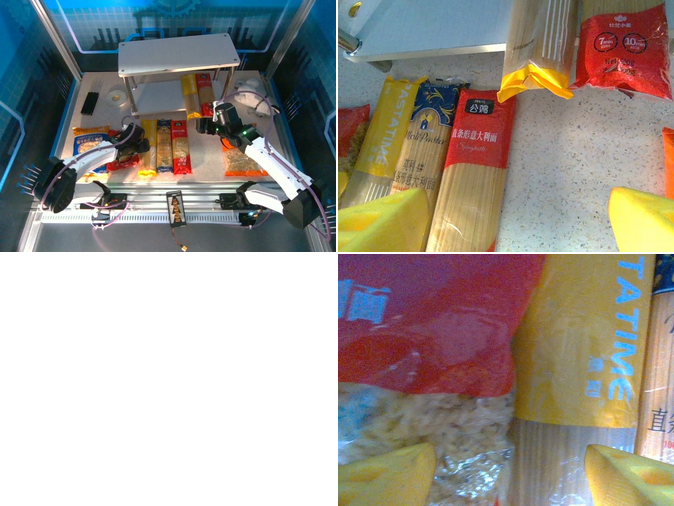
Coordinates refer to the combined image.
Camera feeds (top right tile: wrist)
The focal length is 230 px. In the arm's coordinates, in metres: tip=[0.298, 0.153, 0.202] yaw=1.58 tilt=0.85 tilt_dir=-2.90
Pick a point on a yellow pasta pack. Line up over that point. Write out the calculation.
Yellow pasta pack: pixel (542, 32)
Where the gripper would land: (559, 200)
Gap right in the picture ≈ 0.004 m
Gap up in the picture ≈ 0.156 m
Picture right, in the arm's axes = (cos(yaw), sin(yaw)) = (cos(1.58), sin(1.58)) = (-0.009, 1.000)
Picture up, in the arm's axes = (-sin(yaw), cos(yaw)) = (-1.000, -0.009)
Move = gap right × picture right + gap up × picture up = 0.004 × (-0.009, 1.000) + 0.156 × (-1.000, -0.009) = (-0.156, 0.003) m
Goal = tip + move = (0.298, 0.153) + (-0.156, 0.003) = (0.142, 0.156) m
Length of the move = √((-0.156)² + 0.003²) = 0.156 m
Lined up to begin with (within 0.02 m)? 0.156 ≥ 0.02, so no
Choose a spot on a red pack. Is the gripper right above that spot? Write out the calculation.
Red pack: pixel (476, 165)
Where the gripper would land: (559, 200)
Gap right in the picture ≈ -0.094 m
Gap up in the picture ≈ 0.041 m
Picture right, in the arm's axes = (cos(yaw), sin(yaw)) = (cos(1.58), sin(1.58)) = (-0.009, 1.000)
Picture up, in the arm's axes = (-sin(yaw), cos(yaw)) = (-1.000, -0.009)
Move = gap right × picture right + gap up × picture up = -0.094 × (-0.009, 1.000) + 0.041 × (-1.000, -0.009) = (-0.040, -0.094) m
Goal = tip + move = (0.298, 0.153) + (-0.040, -0.094) = (0.258, 0.059) m
Length of the move = √((-0.040)² + (-0.094)²) = 0.102 m
Lined up (within 0.02 m)? 0.102 ≥ 0.02, so no
